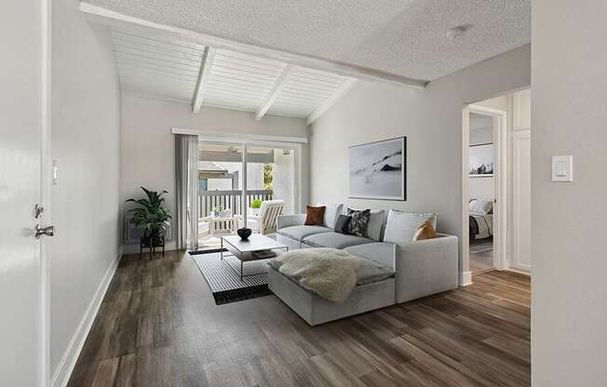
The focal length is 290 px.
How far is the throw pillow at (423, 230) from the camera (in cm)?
314.3
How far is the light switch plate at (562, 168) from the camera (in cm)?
126.6
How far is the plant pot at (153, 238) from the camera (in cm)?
475.0
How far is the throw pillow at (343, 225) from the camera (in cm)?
444.5
